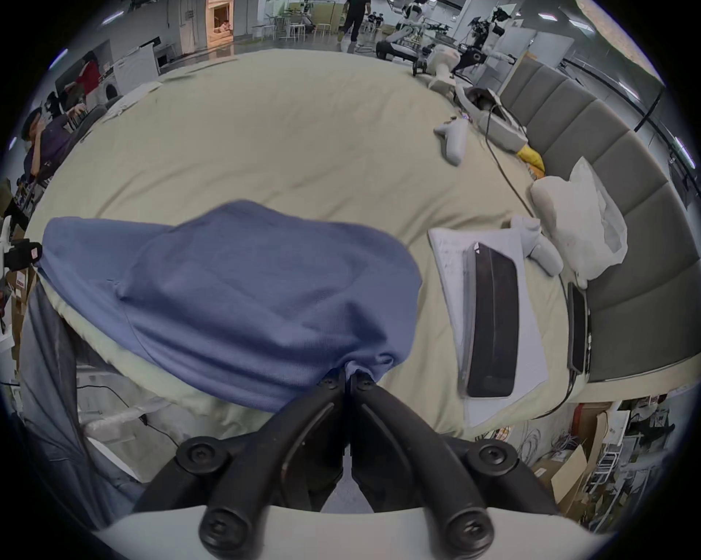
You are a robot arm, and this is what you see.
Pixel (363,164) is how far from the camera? 229 mm
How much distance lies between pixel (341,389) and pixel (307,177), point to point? 207 mm
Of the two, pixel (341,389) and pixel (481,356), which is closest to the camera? Pixel (341,389)
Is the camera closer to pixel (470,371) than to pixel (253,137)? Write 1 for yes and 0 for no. 1
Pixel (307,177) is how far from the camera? 206 mm
